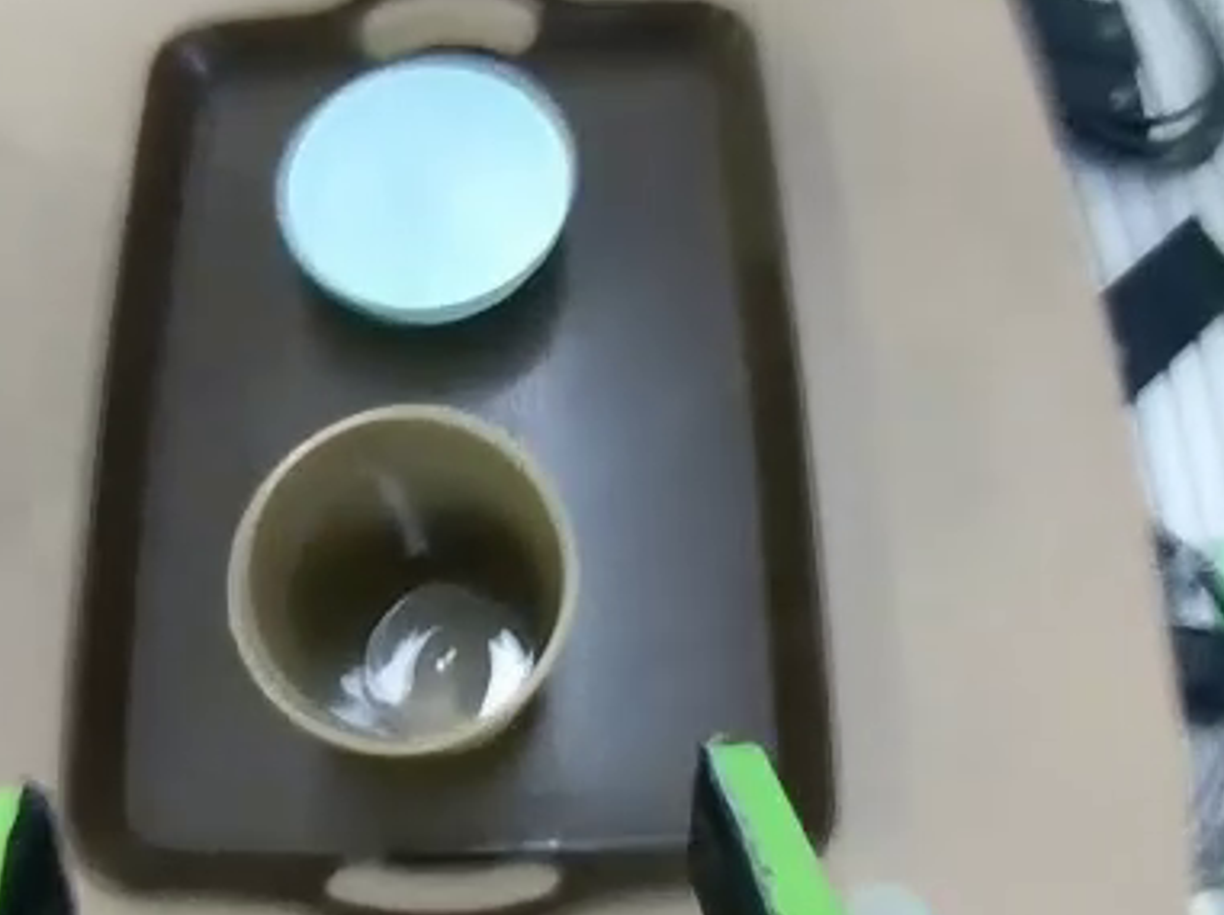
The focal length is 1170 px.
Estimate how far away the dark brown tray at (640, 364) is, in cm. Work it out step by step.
Actual size ≈ 28.3 cm
Opposite edges: (97, 449), (801, 449)
Apparent size = 801 − 97 = 704 px
Depth = focal length × actual size ÷ apparent size = 1170 × 28.3 ÷ 704 = 47.0 cm
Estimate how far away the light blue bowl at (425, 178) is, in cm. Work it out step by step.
Actual size ≈ 11.8 cm
Opposite edges: (277, 189), (573, 189)
Apparent size = 573 − 277 = 296 px
Depth = focal length × actual size ÷ apparent size = 1170 × 11.8 ÷ 296 = 46.6 cm
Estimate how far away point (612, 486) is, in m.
0.463
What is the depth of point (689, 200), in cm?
50.7
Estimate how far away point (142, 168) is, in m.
0.509
